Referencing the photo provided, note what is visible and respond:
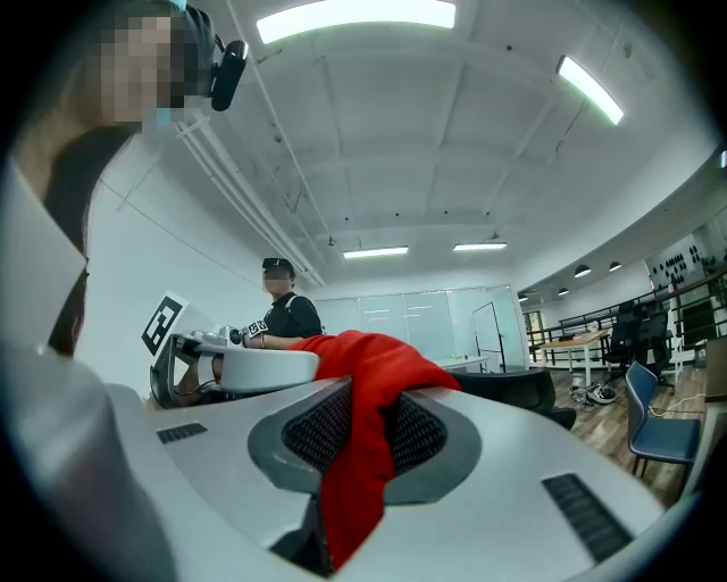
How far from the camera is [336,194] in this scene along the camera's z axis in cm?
289.9

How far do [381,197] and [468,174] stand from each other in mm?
1661

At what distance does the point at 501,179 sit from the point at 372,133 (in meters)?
2.500

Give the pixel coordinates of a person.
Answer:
[284,312]

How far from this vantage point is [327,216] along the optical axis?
11.064 ft

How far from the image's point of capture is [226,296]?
1930 millimetres

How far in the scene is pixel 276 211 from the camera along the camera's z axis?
3.012 m

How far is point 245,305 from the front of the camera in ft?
7.466

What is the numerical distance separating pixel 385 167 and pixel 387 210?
97.0cm

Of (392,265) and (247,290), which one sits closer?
(247,290)

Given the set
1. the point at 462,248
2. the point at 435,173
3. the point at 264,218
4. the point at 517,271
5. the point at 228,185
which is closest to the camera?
the point at 228,185

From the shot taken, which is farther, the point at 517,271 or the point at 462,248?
the point at 517,271

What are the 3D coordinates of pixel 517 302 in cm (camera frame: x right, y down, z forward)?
(423.2, 37.9, 383.5)

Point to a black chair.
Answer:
(506, 388)

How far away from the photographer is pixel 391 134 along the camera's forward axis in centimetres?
192.4

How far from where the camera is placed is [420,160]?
229.5cm

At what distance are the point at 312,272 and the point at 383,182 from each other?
218.2cm

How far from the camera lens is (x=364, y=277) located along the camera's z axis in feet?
14.394

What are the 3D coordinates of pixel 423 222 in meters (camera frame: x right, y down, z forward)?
(1.252, -1.445, 3.451)
